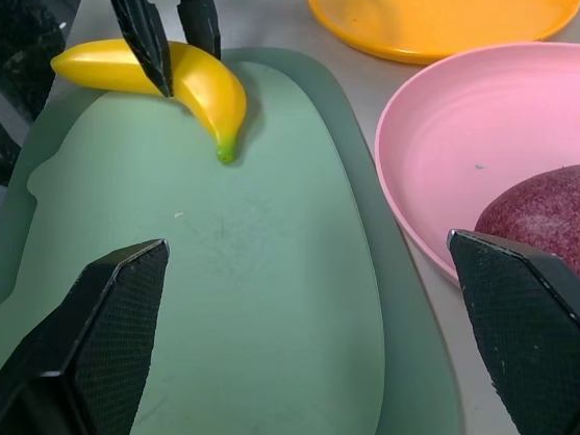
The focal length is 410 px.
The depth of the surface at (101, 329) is 6cm.
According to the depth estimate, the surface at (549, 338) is 7cm from the camera.
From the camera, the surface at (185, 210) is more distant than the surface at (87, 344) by 16cm.
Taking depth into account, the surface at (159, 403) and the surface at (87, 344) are 12cm apart.
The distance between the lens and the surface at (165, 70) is 24cm.
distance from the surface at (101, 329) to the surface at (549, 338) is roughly 7cm
